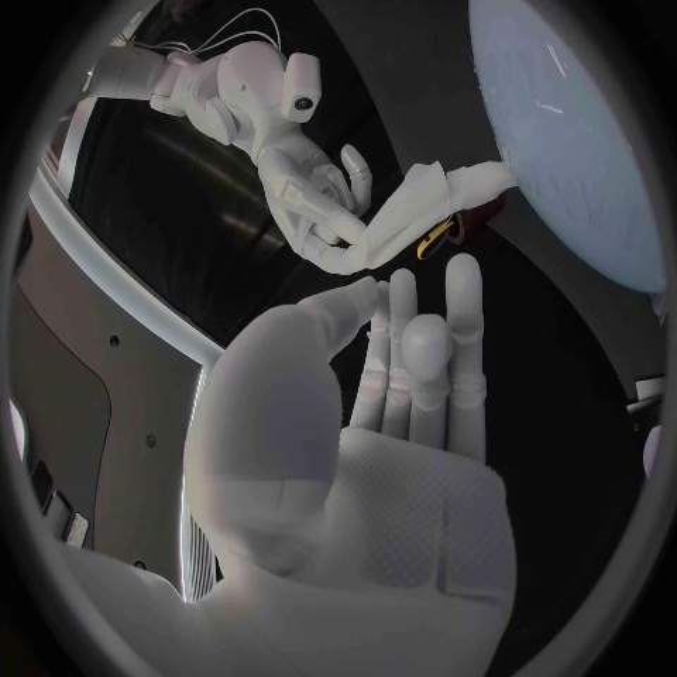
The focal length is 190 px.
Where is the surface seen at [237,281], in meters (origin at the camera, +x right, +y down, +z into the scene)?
(-0.691, -0.320, 1.160)

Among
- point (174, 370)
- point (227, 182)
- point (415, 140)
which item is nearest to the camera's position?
point (415, 140)

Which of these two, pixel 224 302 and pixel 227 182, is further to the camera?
pixel 224 302

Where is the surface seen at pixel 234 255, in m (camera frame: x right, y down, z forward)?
(-0.655, -0.422, 1.043)

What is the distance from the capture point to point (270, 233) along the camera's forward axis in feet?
3.31

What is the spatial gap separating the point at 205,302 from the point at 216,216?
0.57m

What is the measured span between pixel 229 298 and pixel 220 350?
0.43 m

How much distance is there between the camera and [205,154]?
643 millimetres

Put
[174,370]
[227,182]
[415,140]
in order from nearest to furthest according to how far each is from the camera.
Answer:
[415,140], [227,182], [174,370]

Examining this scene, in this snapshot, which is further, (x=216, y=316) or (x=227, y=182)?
(x=216, y=316)

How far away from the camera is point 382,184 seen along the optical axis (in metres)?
0.87

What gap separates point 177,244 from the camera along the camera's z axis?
2.954ft

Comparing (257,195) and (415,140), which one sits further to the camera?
(257,195)

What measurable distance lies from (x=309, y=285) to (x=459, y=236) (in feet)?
2.97

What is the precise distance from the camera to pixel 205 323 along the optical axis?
133.4 centimetres

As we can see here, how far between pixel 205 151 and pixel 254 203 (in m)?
0.36

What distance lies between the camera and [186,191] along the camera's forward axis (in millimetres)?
732

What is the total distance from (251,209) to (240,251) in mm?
235

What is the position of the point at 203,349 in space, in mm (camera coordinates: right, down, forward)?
(-1098, 54, 1314)

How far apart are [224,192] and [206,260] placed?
1.291 ft

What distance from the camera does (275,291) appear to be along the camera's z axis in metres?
1.26

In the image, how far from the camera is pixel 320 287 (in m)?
1.02

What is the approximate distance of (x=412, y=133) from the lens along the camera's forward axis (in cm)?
35.1
